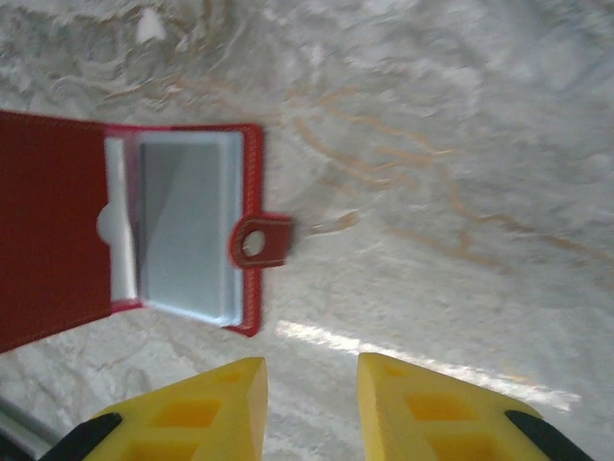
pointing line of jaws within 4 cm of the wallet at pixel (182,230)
no
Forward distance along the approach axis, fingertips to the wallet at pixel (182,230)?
It's 10.9 cm.
